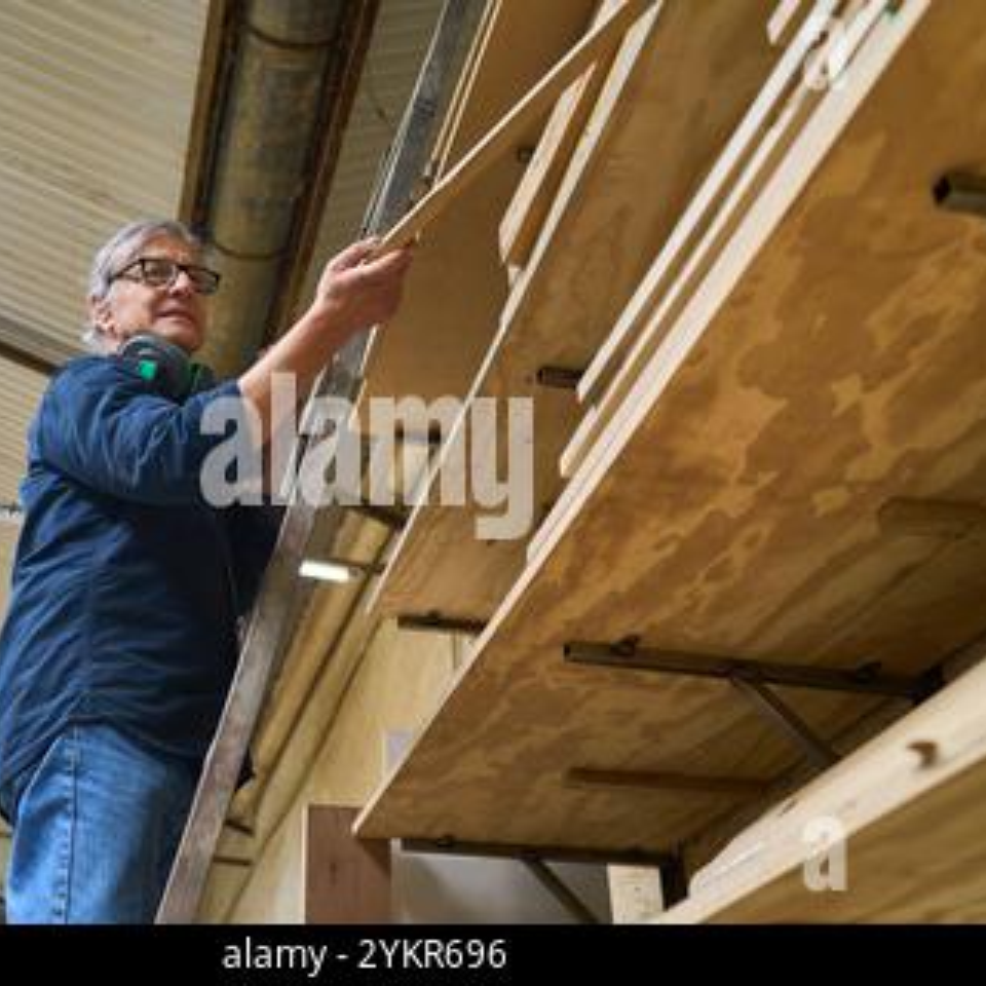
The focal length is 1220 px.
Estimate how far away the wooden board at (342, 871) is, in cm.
191.5
